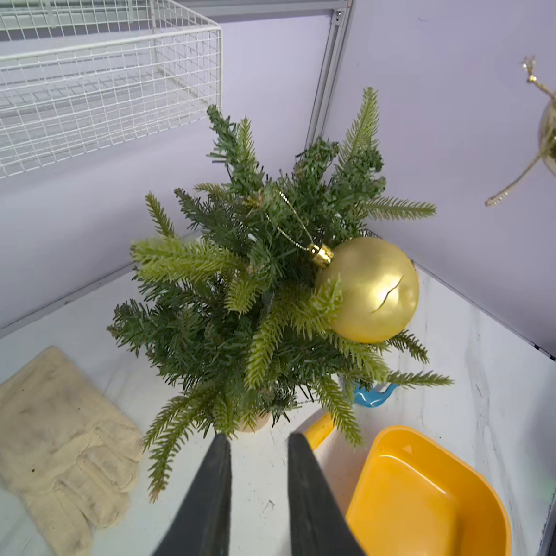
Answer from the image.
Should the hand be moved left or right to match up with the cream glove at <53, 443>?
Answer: Left.
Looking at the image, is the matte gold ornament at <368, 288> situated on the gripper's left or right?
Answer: Should be right.
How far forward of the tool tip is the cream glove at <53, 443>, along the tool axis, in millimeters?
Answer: Around 206 mm forward.
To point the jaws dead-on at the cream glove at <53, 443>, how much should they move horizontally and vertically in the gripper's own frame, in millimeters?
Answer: Move 274 mm left and 278 mm down.
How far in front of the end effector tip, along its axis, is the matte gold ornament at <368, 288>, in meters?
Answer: About 0.078 m.
